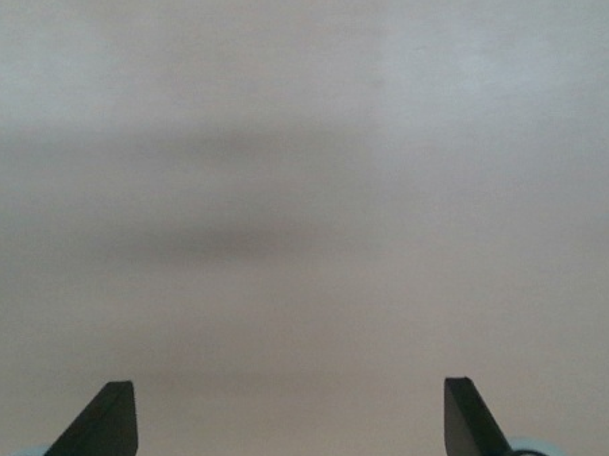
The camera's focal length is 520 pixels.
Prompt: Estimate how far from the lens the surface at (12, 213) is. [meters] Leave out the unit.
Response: 0.551

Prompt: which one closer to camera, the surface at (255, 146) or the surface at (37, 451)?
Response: surface at (255, 146)

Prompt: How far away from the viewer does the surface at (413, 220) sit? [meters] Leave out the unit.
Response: 0.514

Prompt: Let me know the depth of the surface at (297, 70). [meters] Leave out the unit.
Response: 0.489

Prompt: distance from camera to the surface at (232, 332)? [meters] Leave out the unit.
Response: 0.561

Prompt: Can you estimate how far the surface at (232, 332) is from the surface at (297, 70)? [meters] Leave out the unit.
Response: 0.277

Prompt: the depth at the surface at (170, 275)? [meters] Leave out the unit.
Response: 0.551

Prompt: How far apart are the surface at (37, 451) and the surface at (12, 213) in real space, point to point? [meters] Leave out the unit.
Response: 0.275

